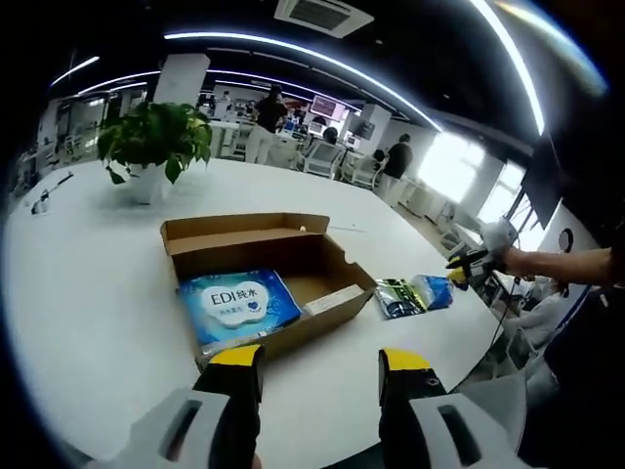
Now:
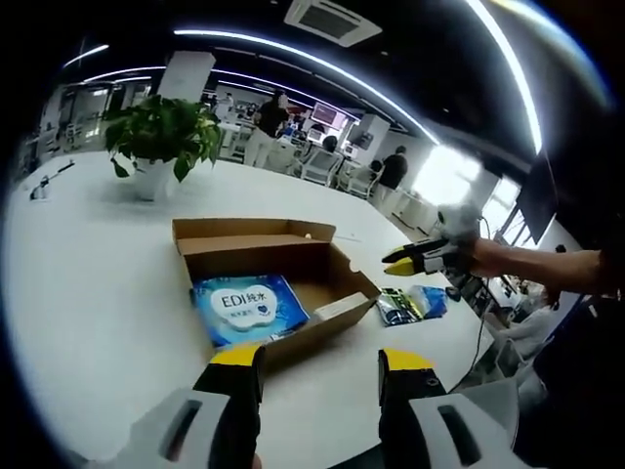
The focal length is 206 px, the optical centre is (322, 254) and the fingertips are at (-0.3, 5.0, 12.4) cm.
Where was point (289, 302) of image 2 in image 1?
[282, 297]
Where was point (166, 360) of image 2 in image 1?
[158, 358]
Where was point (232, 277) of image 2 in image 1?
[223, 275]
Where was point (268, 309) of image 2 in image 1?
[259, 305]
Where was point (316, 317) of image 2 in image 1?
[306, 311]
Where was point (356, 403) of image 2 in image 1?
[355, 397]
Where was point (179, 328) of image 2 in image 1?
[171, 328]
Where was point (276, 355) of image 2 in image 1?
[271, 351]
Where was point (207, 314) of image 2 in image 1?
[196, 312]
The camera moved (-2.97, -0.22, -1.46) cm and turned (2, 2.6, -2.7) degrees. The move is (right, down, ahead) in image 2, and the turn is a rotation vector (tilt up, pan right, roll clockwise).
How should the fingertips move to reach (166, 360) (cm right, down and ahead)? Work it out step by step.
In image 1: (158, 358)
Lens distortion: too large to triangulate
Estimated depth ~ 18.4 cm
Right of the camera ~ -20.3 cm
Down from the camera ~ 13.7 cm
Offset = (right, down, depth) - fingertips = (-20.3, 13.7, 18.4) - (-0.3, 5.0, 12.4) = (-20.0, 8.7, 6.0) cm
If I closed now, would that point be between the fingertips? no
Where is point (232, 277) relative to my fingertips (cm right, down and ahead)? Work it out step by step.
In image 1: (223, 275)
Lens distortion: too large to triangulate
Estimated depth ~ 30.5 cm
Right of the camera ~ -14.2 cm
Down from the camera ~ 3.7 cm
Offset = (right, down, depth) - fingertips = (-14.2, 3.7, 30.5) - (-0.3, 5.0, 12.4) = (-13.9, -1.3, 18.1) cm
If I closed now, would that point be between the fingertips? no
